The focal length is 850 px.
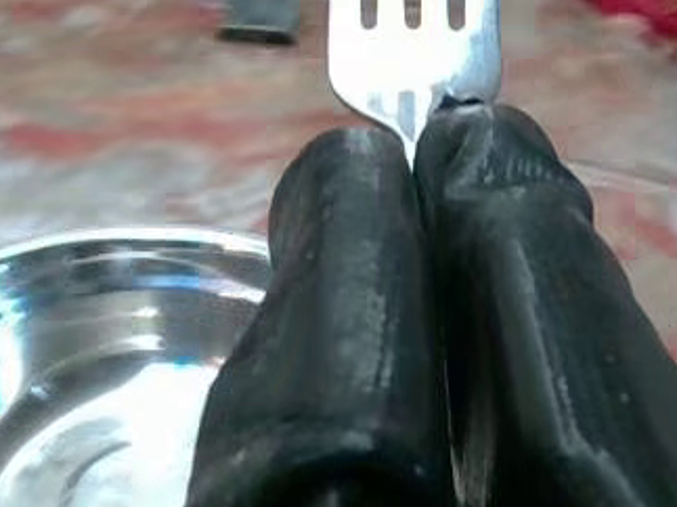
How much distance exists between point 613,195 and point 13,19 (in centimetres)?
46.5

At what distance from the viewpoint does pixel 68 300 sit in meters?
0.264

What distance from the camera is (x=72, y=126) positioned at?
1.571 feet

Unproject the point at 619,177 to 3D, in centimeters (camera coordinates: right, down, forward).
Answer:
(16.1, -4.4, 47.3)

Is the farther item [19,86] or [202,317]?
[19,86]

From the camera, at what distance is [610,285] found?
0.229 feet

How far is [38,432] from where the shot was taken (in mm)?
246

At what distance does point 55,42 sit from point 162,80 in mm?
109

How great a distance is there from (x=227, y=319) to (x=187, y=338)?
0.014 m

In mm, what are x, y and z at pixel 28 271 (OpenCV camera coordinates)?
(-94, 6, 261)

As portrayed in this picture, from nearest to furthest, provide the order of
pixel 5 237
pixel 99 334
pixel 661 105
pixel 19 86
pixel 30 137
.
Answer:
pixel 99 334 < pixel 5 237 < pixel 30 137 < pixel 19 86 < pixel 661 105

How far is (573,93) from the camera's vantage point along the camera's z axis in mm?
603

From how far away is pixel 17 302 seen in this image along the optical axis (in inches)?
10.09

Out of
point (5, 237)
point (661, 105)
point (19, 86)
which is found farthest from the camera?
point (661, 105)

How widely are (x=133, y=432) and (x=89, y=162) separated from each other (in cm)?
22.1

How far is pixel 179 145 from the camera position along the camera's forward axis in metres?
0.465

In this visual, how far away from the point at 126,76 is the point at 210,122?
94 millimetres

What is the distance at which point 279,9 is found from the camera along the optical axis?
649mm

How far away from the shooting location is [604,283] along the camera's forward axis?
0.228ft

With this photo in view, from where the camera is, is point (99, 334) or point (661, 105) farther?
point (661, 105)

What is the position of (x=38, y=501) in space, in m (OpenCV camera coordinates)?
(-0.082, 0.068, 0.232)

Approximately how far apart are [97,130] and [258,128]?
0.291ft
